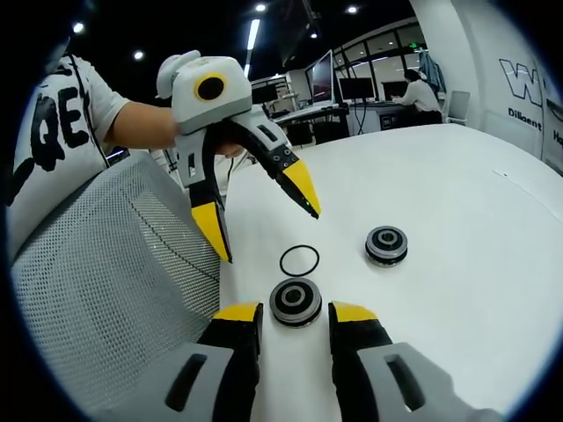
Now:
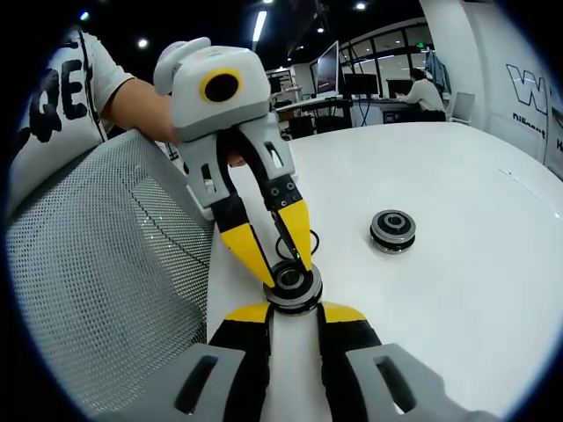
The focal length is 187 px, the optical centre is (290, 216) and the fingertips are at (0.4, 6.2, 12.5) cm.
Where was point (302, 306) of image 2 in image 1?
[305, 320]
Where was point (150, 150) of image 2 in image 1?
[154, 172]
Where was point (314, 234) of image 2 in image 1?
[314, 250]
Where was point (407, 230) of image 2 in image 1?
[400, 245]
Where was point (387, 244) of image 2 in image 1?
[381, 259]
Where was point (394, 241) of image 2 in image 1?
[388, 256]
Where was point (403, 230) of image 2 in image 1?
[396, 246]
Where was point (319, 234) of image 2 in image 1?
[319, 251]
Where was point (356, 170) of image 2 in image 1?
[353, 184]
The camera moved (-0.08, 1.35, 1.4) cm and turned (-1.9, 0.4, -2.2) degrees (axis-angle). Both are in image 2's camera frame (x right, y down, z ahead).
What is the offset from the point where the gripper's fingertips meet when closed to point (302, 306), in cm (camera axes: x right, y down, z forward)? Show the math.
Match in image 1: (305, 320)
Lens distortion: too large to triangulate
Depth by eye ≈ 11.1 cm
Right of the camera ≈ 0.8 cm
Down from the camera ≈ 5.9 cm
Offset = (right, down, depth) − fingertips = (0.8, 5.9, 11.1) − (0.4, 6.2, 12.5) = (0.4, -0.3, -1.4) cm
Would closing now pinch that exact spot? yes
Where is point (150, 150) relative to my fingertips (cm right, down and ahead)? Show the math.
Match in image 1: (154, 172)
Lens distortion: too large to triangulate
Depth by eye ≈ 19.5 cm
Right of the camera ≈ -19.4 cm
Down from the camera ≈ -9.2 cm
Offset = (right, down, depth) − fingertips = (-19.4, -9.2, 19.5) − (0.4, 6.2, 12.5) = (-19.8, -15.4, 7.0) cm
Would closing now pinch that exact spot? no
